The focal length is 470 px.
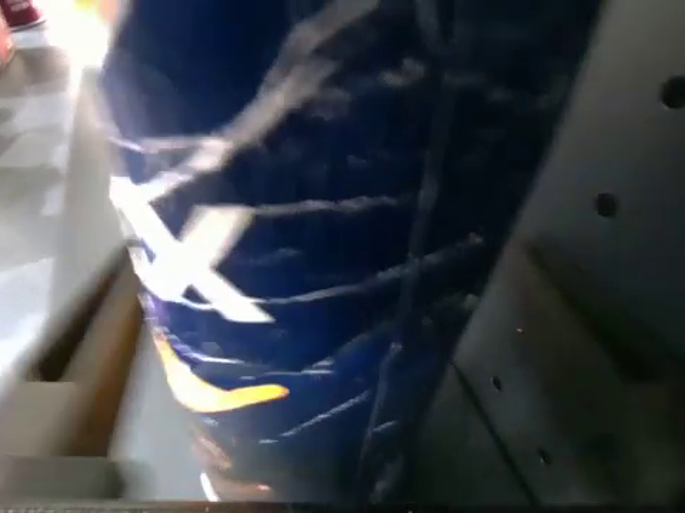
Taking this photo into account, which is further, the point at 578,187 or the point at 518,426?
the point at 518,426

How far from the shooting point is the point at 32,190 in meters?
0.245

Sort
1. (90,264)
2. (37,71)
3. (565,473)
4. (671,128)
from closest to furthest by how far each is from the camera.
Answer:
(671,128) → (565,473) → (90,264) → (37,71)

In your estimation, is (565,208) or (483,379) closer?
(565,208)

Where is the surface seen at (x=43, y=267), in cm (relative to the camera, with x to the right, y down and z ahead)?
(-14.1, 0.5, 20.7)

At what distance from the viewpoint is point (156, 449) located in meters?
0.158

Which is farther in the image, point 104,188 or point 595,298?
point 104,188

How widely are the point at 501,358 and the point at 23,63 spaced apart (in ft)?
1.332

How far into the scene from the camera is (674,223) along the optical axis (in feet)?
0.290

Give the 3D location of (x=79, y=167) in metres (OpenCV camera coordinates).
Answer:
(-0.154, -0.052, 0.259)

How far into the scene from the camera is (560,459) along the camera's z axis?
0.134 m

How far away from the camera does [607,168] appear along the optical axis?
0.098 metres

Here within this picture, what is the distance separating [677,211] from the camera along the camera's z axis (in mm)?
87

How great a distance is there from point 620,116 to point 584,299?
3.6cm

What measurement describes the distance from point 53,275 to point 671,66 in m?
0.228

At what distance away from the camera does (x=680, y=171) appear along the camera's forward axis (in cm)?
8.5

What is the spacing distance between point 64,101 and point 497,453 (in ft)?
1.105

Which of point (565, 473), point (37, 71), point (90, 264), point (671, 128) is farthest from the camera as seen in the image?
point (37, 71)

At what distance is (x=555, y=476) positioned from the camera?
13.7 cm

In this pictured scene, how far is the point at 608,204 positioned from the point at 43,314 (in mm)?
207

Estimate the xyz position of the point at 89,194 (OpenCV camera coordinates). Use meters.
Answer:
(-0.139, -0.034, 0.244)

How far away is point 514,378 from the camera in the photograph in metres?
0.147

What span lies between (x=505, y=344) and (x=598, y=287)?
0.162 ft
